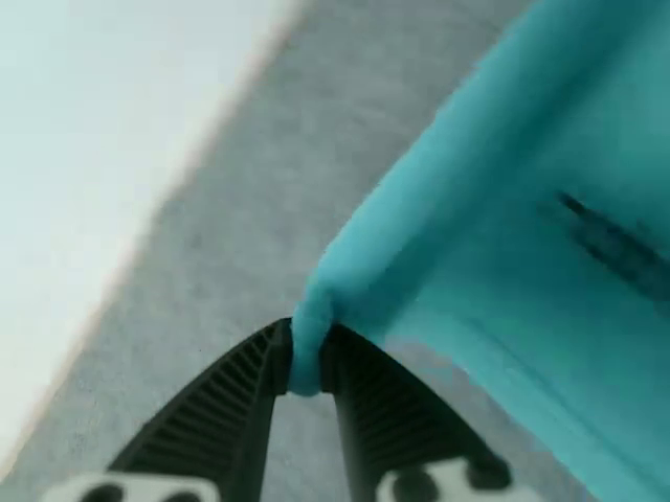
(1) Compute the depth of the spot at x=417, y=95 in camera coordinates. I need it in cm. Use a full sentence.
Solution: The spot at x=417, y=95 is at a depth of 21.9 cm.
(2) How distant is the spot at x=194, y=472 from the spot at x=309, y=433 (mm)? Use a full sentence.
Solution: From the spot at x=309, y=433 to the spot at x=194, y=472 it is 160 mm.
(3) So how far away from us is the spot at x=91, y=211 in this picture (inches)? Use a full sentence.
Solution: The estimated depth of the spot at x=91, y=211 from the camera is 11.7 in.
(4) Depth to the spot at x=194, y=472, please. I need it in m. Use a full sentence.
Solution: Seen from the camera, the spot at x=194, y=472 lies at a depth of 0.079 m.
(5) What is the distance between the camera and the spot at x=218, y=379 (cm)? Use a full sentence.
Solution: The spot at x=218, y=379 lies at roughly 10.4 cm from the camera.
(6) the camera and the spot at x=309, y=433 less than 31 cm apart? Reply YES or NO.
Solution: YES
